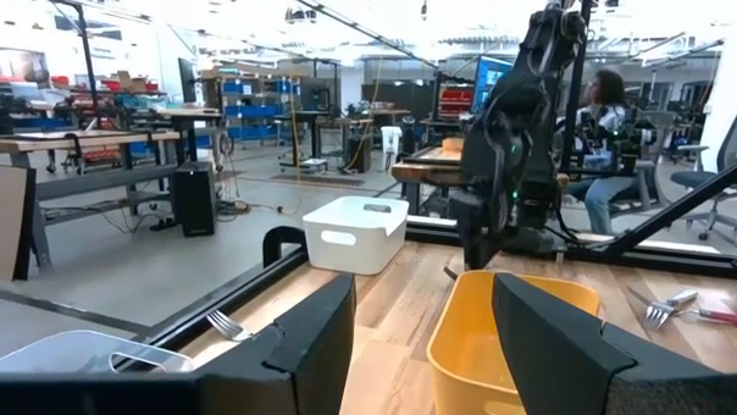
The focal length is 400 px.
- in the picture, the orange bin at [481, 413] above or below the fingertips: Below.
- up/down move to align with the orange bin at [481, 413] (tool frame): 16.0 cm down.
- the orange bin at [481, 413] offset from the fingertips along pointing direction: 11.4 cm.
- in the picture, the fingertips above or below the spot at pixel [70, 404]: Above.
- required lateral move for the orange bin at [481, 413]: Right.
